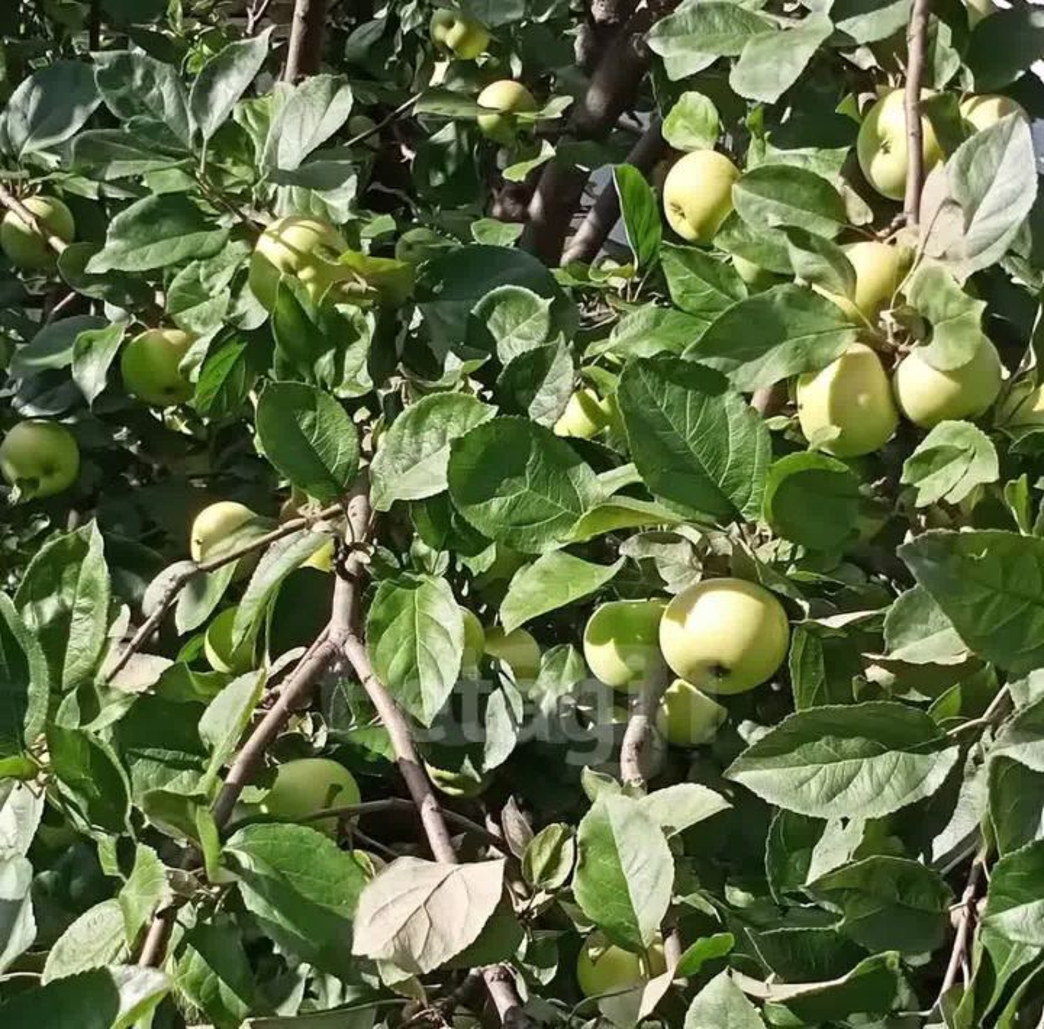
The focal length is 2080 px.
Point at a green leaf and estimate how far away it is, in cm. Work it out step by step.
Position in the image: (848, 760)
Endpoints: (727, 774), (956, 751)
Size in the image = sqrt((956 - 727)^2 + (774 - 751)^2) = 230 px
True size ≈ 8.4 cm
Distance from the camera = focal length * true size / size in the image = 2080 * 8.4 / 230 = 76.0 cm
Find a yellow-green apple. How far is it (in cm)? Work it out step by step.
Position in the image: (724, 635)
Endpoints: (660, 634), (789, 635)
Size in the image = sqrt((789 - 660)^2 + (635 - 634)^2) = 129 px
True size ≈ 5.0 cm
Distance from the camera = focal length * true size / size in the image = 2080 * 5.0 / 129 = 80.6 cm
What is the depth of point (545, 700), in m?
0.93
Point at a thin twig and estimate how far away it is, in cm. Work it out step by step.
Position in the image: (205, 570)
Endpoints: (103, 677), (338, 503)
Size in the image = sqrt((338 - 103)^2 + (677 - 503)^2) = 292 px
True size ≈ 12.7 cm
Distance from the camera = focal length * true size / size in the image = 2080 * 12.7 / 292 = 90.5 cm
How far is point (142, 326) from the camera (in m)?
1.14
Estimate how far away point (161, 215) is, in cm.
97.3
